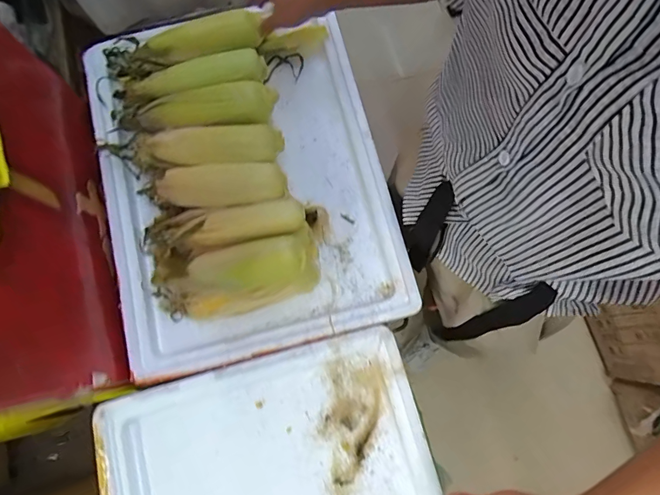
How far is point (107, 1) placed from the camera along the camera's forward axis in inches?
29.08

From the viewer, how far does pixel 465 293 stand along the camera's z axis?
0.586 m

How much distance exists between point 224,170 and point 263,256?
149mm

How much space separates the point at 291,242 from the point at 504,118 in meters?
0.339

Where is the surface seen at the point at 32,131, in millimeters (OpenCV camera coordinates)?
(-448, -175, 630)

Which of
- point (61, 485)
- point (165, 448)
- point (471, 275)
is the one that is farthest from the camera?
point (61, 485)

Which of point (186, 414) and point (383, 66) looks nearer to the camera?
point (186, 414)

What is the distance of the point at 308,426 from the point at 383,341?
168 millimetres

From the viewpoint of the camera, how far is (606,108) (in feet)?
0.807

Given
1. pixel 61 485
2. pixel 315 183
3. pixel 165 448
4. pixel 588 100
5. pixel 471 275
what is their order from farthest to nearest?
pixel 61 485 > pixel 315 183 > pixel 165 448 > pixel 471 275 > pixel 588 100

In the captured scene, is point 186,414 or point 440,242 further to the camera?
point 186,414

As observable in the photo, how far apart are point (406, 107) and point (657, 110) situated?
1.353 m

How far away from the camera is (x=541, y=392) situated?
1.328m

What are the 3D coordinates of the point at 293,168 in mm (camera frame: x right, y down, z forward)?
(-63, -136, 719)

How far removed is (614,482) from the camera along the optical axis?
1.237ft

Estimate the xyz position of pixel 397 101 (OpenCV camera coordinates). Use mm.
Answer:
(235, -512, 1465)

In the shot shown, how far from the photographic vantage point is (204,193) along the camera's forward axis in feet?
2.051

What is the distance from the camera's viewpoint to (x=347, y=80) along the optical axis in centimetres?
70.7

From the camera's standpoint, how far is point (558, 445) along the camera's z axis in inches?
50.42

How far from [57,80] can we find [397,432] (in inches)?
29.88

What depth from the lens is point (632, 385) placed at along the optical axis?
1.184 metres

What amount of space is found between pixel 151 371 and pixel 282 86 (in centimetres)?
51.7

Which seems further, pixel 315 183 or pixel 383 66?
pixel 383 66
